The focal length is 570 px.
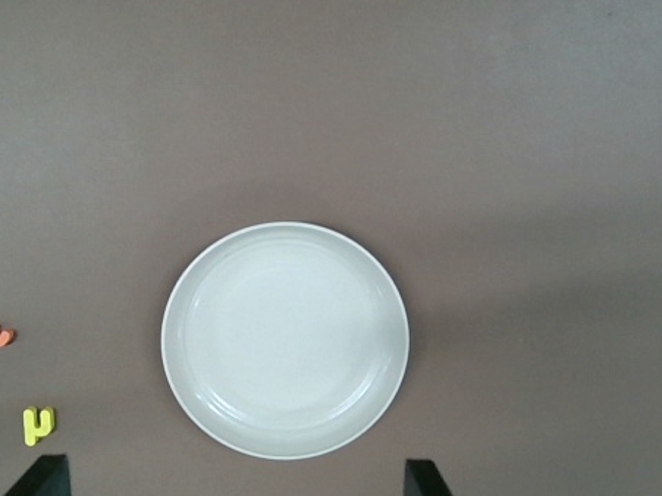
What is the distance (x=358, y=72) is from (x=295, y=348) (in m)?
0.23

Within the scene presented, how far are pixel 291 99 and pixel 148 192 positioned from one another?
13.6cm

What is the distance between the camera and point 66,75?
1.414ft

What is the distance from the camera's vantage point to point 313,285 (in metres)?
0.47

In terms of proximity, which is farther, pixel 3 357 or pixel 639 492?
pixel 639 492

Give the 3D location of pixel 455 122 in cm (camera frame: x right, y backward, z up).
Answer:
(9.8, -46.2, 9.9)

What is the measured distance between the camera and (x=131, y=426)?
475 mm

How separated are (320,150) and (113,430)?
0.978 feet

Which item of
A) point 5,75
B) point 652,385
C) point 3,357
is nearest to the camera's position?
point 5,75

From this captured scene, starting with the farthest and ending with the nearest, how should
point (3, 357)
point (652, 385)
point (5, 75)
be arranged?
point (652, 385)
point (3, 357)
point (5, 75)

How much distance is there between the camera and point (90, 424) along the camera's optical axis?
472 millimetres

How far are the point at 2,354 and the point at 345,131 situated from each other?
0.34 m

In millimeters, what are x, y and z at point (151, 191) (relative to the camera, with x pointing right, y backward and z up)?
(-145, -449, 46)

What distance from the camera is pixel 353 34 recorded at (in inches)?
17.57

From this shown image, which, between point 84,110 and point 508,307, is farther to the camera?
point 508,307

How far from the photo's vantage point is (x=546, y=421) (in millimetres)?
503

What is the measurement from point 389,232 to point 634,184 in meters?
0.20

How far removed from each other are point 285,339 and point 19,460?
26.1 centimetres

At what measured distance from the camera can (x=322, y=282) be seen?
1.534 ft

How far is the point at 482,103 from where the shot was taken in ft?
1.52

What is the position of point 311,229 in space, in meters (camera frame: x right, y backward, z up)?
(-0.016, -0.445, 0.014)

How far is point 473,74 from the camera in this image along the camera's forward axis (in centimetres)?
45.8

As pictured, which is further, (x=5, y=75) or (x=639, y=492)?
(x=639, y=492)
